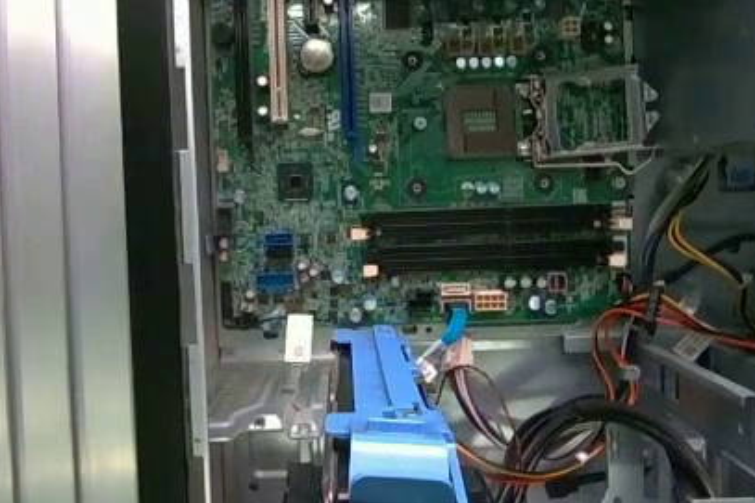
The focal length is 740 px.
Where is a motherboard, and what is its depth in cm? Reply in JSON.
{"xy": [431, 117], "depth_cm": 43.0}
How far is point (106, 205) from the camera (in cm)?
45.7
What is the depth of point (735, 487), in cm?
31.6
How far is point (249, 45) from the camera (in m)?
0.429
